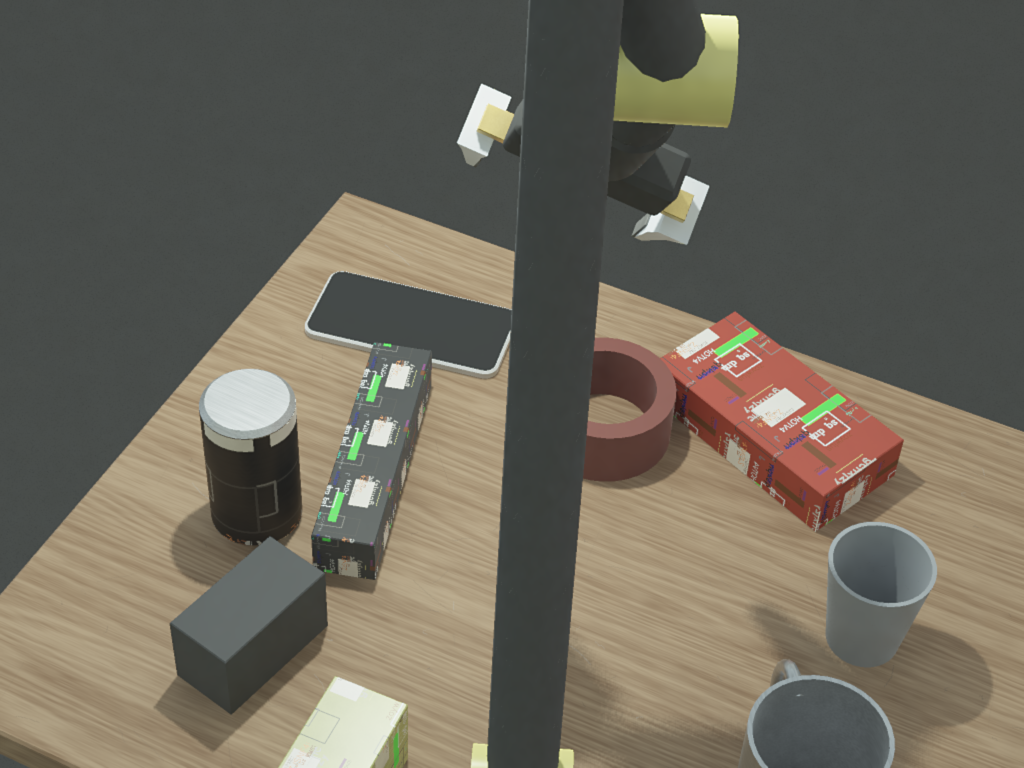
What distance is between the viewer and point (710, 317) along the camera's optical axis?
9.367 ft

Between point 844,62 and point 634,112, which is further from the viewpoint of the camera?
point 844,62

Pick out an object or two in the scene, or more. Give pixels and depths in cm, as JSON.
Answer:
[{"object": "box", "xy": [372, 462], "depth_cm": 139.7}, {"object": "phone", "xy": [411, 322], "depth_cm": 154.4}]

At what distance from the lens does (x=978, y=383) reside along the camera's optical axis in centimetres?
278.1

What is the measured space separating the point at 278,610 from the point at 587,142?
1.679 feet

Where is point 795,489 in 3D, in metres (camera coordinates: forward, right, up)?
(1.412, 0.207, -0.077)

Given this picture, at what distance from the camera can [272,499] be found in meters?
1.35

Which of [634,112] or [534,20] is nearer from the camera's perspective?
[534,20]

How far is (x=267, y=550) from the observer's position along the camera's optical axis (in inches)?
51.63

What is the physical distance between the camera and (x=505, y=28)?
3336mm

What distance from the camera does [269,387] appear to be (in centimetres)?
133.1

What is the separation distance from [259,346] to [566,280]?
653 millimetres

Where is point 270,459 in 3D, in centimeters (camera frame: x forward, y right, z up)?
(132.4, -16.5, -5.2)

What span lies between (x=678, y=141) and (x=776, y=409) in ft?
5.72

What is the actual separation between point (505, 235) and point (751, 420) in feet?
5.11

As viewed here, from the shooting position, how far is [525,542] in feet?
3.31

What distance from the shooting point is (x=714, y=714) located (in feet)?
4.28

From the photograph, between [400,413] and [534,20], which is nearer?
[534,20]
